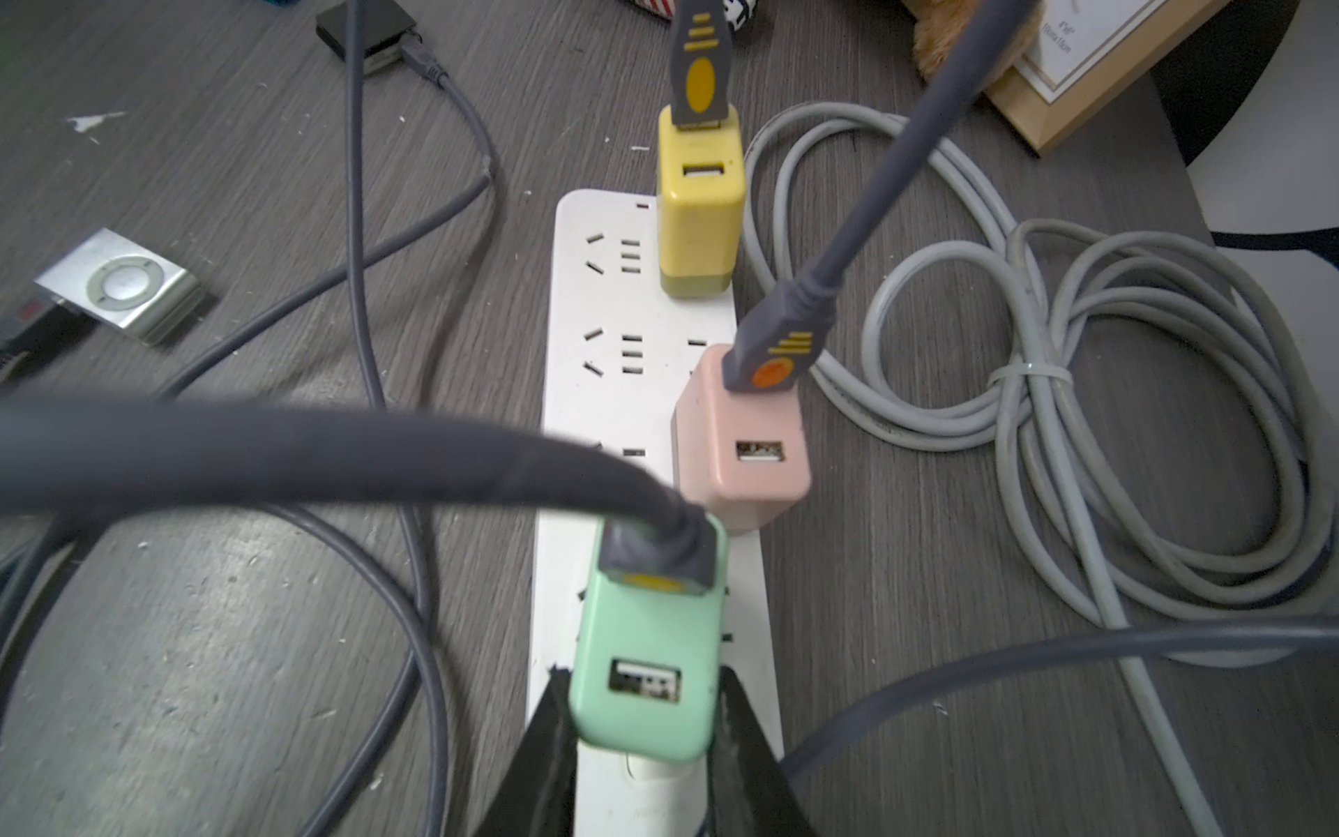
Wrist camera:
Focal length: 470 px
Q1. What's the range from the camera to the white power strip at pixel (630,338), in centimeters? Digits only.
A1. 17

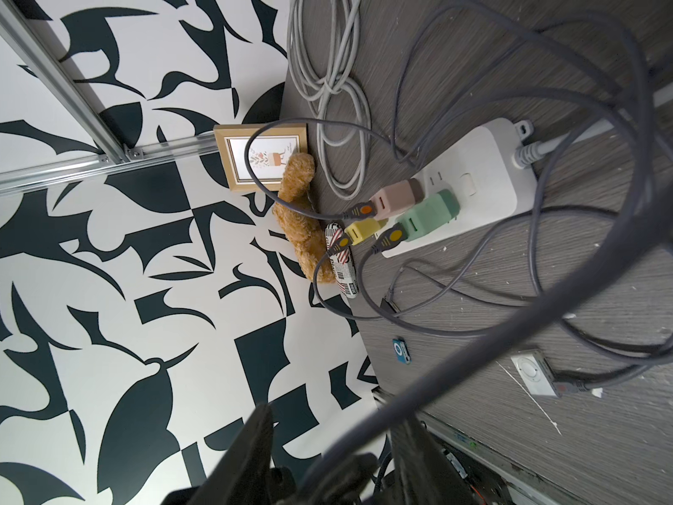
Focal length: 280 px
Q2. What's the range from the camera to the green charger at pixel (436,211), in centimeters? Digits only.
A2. 26

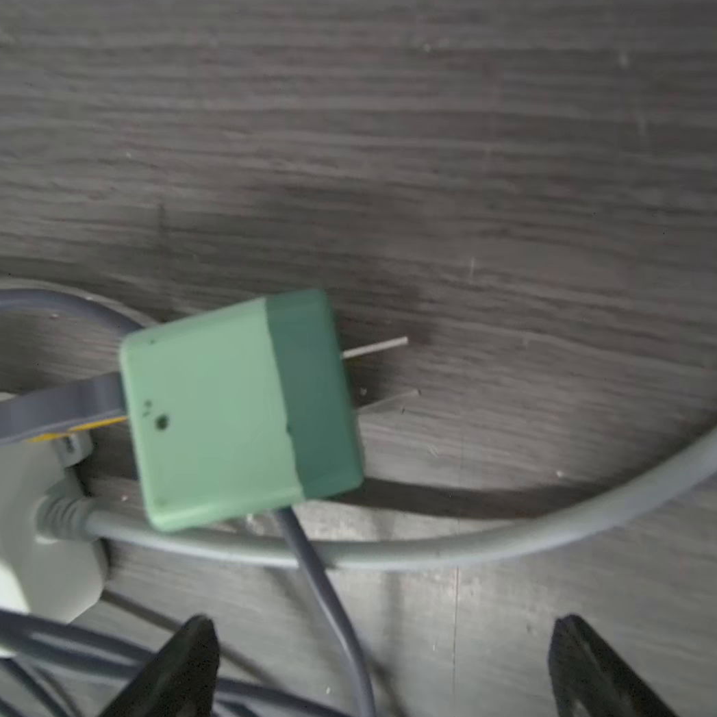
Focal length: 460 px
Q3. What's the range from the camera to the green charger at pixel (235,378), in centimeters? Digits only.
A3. 10

